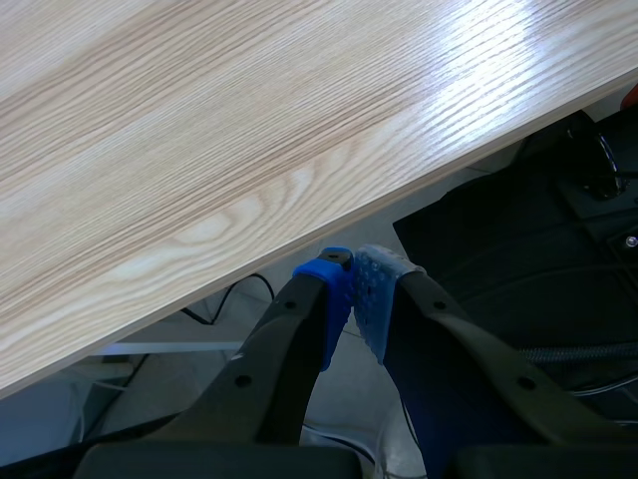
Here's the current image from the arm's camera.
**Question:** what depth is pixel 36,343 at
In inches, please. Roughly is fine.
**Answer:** 9 in

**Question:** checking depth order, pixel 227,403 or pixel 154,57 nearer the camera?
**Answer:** Pixel 227,403

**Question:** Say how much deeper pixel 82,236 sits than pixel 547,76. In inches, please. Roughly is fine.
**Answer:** 2 in

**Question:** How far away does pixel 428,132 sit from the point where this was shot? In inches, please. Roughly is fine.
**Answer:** 7 in

